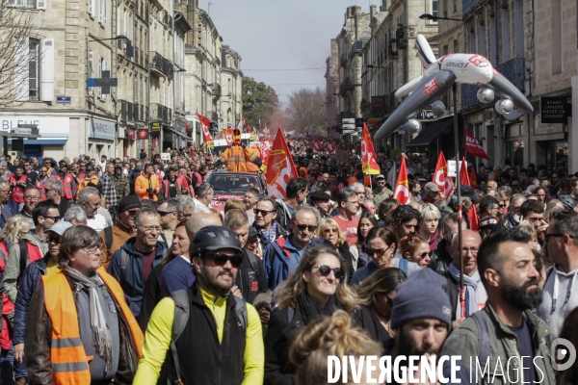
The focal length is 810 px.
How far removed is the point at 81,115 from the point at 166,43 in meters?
26.7

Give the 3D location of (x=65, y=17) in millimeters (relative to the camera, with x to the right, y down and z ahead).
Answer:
(-9314, -7302, 33844)

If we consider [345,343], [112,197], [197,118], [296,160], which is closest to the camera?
[345,343]

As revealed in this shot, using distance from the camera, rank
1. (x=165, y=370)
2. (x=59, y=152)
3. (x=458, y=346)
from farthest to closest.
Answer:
(x=59, y=152) → (x=165, y=370) → (x=458, y=346)

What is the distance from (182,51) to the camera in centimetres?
6819

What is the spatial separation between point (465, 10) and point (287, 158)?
69.4 feet

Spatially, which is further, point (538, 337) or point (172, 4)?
point (172, 4)

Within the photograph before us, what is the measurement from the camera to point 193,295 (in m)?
4.11

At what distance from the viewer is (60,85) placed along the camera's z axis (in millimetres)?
33750

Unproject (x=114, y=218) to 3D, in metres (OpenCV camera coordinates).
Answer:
(-3.59, 0.52, 16.66)

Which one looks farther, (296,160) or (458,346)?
(296,160)

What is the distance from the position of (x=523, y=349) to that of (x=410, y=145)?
94.8 feet

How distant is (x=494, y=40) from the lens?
90.5 ft

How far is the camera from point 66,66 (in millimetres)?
33906

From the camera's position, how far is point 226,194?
17531 mm

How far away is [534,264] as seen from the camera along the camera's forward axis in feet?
12.5

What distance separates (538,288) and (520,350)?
1.02 ft

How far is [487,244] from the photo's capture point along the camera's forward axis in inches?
154

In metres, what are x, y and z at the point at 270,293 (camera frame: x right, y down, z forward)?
(-0.13, 0.69, 5.55)

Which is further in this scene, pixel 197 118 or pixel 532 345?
pixel 197 118

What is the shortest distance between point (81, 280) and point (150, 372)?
3.87ft

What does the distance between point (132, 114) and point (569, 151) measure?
30201 millimetres

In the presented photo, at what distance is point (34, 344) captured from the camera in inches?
183
